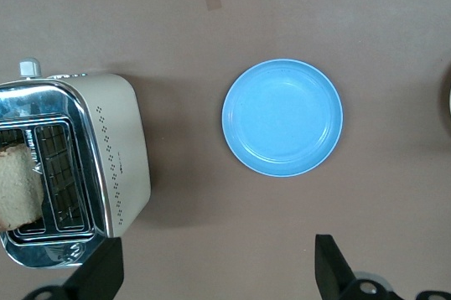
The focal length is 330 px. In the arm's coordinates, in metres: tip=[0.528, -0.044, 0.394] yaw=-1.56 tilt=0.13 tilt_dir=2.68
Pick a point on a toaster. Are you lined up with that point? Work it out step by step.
Toaster: at (77, 121)
Spot straight below the gripper: (248, 109)
Error right in the picture ≈ -0.200 m
Error up in the picture ≈ 0.017 m (measured parallel to the ground, though from here the point appears below the landing spot)
Picture right, in the arm's axes = (cos(yaw), sin(yaw)) = (cos(-1.56), sin(-1.56)) = (0.011, -1.000)
Picture up, in the arm's axes = (-sin(yaw), cos(yaw)) = (1.000, 0.011)
Move = error right × picture right + error up × picture up = -0.200 × (0.011, -1.000) + 0.017 × (1.000, 0.011) = (0.015, 0.200) m
Goal = tip + move = (0.528, -0.044) + (0.015, 0.200) = (0.543, 0.156) m
Distance to move = √(0.015² + 0.200²) = 0.201 m
Lined up (within 0.02 m)? 0.201 ≥ 0.02, so no
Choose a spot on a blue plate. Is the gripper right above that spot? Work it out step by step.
Blue plate: at (282, 111)
Spot straight below the gripper: (248, 109)
Error right in the picture ≈ 0.057 m
Error up in the picture ≈ -0.005 m
Picture right, in the arm's axes = (cos(yaw), sin(yaw)) = (cos(-1.56), sin(-1.56)) = (0.011, -1.000)
Picture up, in the arm's axes = (-sin(yaw), cos(yaw)) = (1.000, 0.011)
Move = error right × picture right + error up × picture up = 0.057 × (0.011, -1.000) + (-0.005) × (1.000, 0.011) = (-0.004, -0.057) m
Goal = tip + move = (0.528, -0.044) + (-0.004, -0.057) = (0.524, -0.101) m
Distance to move = √((-0.004)² + (-0.057)²) = 0.057 m
Lined up (within 0.02 m)? 0.057 ≥ 0.02, so no
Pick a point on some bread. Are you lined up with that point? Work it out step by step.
Bread: at (7, 190)
Spot straight below the gripper: (248, 109)
Error right in the picture ≈ -0.285 m
Error up in the picture ≈ -0.062 m
Picture right, in the arm's axes = (cos(yaw), sin(yaw)) = (cos(-1.56), sin(-1.56)) = (0.011, -1.000)
Picture up, in the arm's axes = (-sin(yaw), cos(yaw)) = (1.000, 0.011)
Move = error right × picture right + error up × picture up = -0.285 × (0.011, -1.000) + (-0.062) × (1.000, 0.011) = (-0.065, 0.284) m
Goal = tip + move = (0.528, -0.044) + (-0.065, 0.284) = (0.463, 0.240) m
Distance to move = √((-0.065)² + 0.284²) = 0.291 m
Lined up (within 0.02 m)? 0.291 ≥ 0.02, so no
